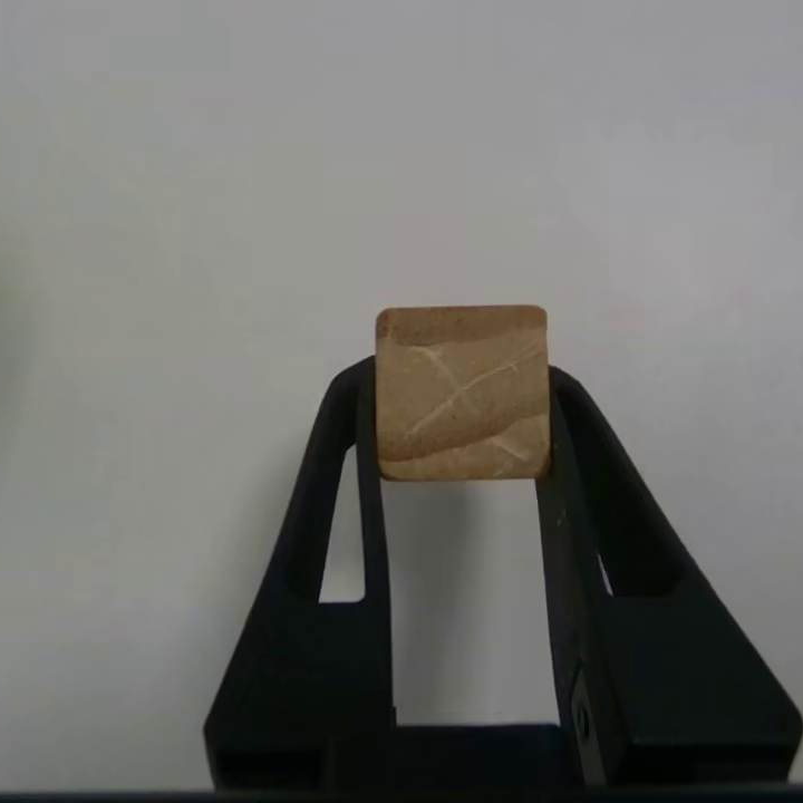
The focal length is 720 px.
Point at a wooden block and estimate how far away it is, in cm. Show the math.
Position in the image: (463, 393)
Edge pixels: (461, 307), (464, 480)
Size in pixels = √((464 − 461)² + (480 − 307)²) = 173 px
Real size ≈ 2.6 cm
Depth = focal length × real size ÷ size in pixels = 720 × 2.6 ÷ 173 = 10.8 cm
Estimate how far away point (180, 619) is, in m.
0.158
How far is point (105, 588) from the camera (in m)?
0.159
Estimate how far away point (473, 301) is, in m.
0.167
